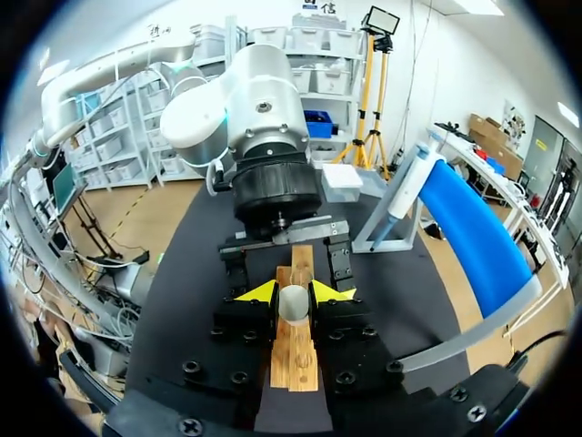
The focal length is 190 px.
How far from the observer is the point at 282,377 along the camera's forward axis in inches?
8.45

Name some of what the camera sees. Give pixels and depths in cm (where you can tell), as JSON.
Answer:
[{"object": "rack", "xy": [296, 355], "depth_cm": 19.3}, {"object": "blue stand", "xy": [473, 228]}, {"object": "stopper", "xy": [293, 303]}, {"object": "pipette", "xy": [412, 181], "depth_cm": 23.9}]

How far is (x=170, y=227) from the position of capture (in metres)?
1.528

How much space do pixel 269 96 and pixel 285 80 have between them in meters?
0.042

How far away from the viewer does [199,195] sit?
1.988 ft

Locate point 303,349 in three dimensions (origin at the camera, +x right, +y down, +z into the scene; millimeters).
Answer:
(11, 174, 200)

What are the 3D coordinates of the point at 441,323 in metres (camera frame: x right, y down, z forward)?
(0.307, 0.232, 0.261)

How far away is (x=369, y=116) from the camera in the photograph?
1990mm

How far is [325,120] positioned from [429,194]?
6.063ft

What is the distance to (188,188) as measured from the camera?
79.01 inches

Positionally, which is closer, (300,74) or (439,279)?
(439,279)

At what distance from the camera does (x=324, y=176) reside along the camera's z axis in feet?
1.943

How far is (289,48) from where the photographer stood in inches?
49.34

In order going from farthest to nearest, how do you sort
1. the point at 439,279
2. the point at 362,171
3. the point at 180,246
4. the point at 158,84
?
1. the point at 158,84
2. the point at 362,171
3. the point at 180,246
4. the point at 439,279

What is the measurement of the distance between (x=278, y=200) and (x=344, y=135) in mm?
1887

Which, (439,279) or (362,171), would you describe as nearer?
(439,279)

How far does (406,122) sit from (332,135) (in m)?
1.233

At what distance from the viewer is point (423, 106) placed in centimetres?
184.3
